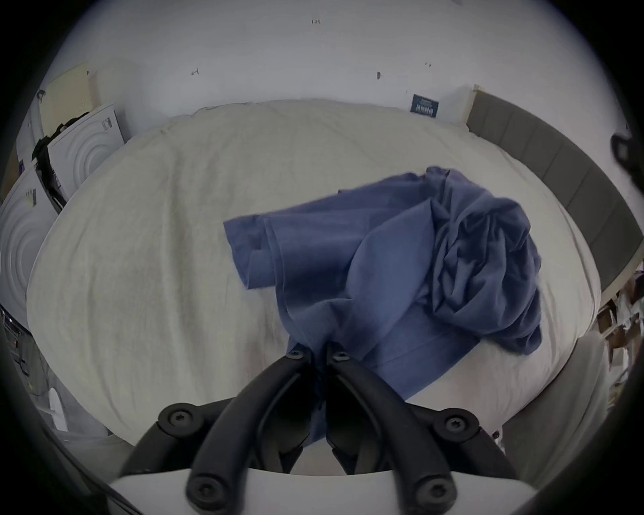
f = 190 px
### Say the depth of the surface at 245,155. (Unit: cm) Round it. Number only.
27

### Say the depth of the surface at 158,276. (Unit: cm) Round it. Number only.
14

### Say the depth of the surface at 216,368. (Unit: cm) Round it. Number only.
10

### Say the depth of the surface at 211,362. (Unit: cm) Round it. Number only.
10

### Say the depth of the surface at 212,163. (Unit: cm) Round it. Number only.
25

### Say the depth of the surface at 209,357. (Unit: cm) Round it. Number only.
11

